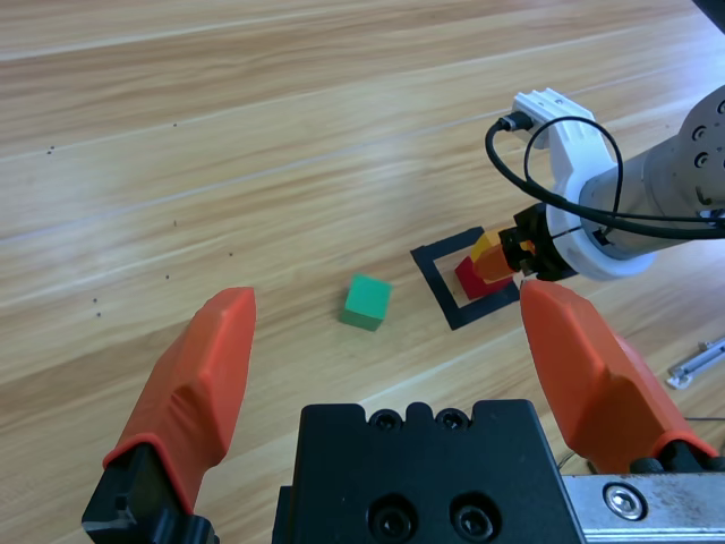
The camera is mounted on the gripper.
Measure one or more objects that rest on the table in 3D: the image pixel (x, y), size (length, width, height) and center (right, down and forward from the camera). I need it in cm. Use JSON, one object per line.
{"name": "green cube", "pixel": [366, 304], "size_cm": [4.2, 4.0, 4.0], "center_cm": [0.3, 3.4, 45.9]}

